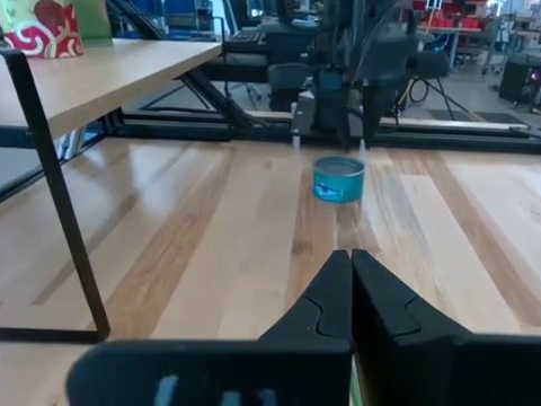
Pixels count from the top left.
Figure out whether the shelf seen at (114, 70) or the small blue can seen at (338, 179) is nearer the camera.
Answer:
shelf
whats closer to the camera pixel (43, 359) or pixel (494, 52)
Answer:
pixel (43, 359)
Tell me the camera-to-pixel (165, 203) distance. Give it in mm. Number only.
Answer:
430
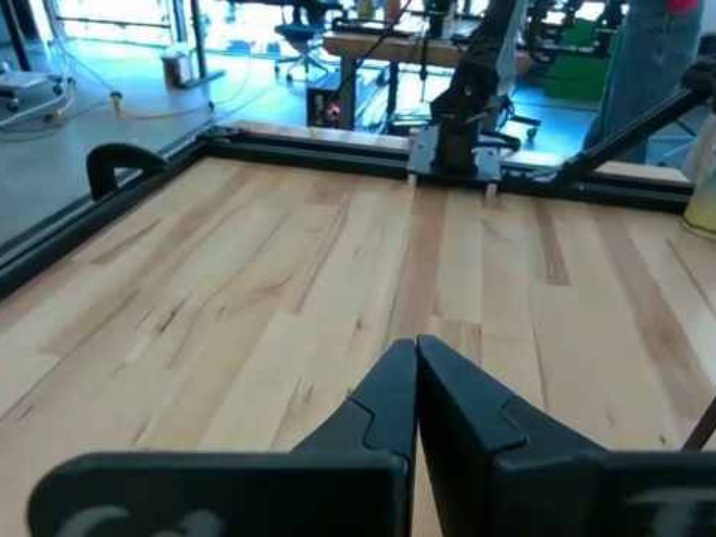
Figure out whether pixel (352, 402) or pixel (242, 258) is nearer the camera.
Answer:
pixel (352, 402)
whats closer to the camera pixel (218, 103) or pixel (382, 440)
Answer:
pixel (382, 440)
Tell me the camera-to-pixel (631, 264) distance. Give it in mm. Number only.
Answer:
507
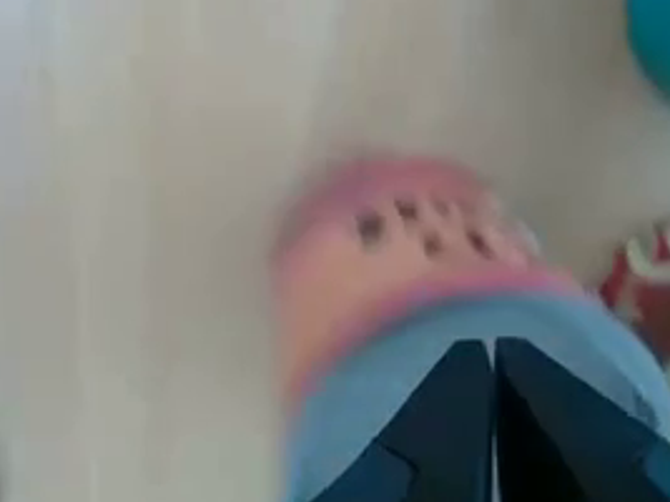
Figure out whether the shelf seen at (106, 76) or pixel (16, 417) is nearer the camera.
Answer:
shelf seen at (106, 76)
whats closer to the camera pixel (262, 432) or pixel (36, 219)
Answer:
pixel (262, 432)
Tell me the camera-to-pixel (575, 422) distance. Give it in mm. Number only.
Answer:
77
